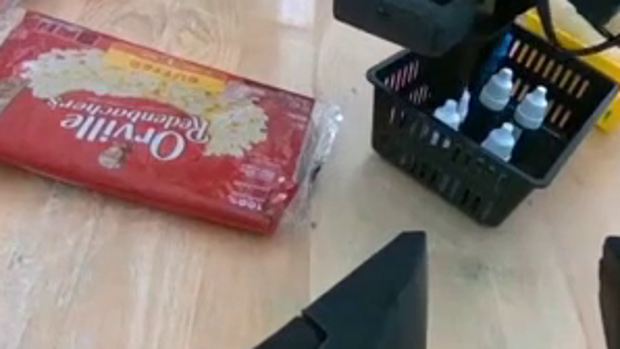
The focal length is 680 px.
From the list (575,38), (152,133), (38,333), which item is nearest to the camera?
(38,333)

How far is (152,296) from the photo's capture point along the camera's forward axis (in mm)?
293

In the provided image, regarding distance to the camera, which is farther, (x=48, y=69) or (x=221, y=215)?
(x=48, y=69)

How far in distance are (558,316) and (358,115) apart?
169 mm

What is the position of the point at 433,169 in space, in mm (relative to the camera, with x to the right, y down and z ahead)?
(69, -3, 364)

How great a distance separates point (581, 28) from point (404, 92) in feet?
0.50

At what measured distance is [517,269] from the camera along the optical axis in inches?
13.67

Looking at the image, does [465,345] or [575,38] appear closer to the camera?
[465,345]

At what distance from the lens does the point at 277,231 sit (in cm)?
33.2

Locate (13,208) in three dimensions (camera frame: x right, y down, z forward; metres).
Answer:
(-0.121, 0.014, 0.313)

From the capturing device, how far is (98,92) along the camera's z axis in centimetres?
34.9

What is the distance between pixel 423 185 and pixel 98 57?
183 millimetres

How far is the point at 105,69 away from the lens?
36.2cm

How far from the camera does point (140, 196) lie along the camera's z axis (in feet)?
1.05

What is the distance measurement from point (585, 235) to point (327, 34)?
224 millimetres

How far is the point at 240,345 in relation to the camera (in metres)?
0.28

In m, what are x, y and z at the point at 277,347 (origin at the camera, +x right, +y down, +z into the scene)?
(-0.003, 0.017, 0.070)

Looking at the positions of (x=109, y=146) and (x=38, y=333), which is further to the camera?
(x=109, y=146)

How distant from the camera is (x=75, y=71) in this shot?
35.6cm

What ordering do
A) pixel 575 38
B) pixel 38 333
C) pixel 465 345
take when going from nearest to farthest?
1. pixel 38 333
2. pixel 465 345
3. pixel 575 38

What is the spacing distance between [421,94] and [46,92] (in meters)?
0.20

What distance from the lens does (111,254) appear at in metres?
0.30
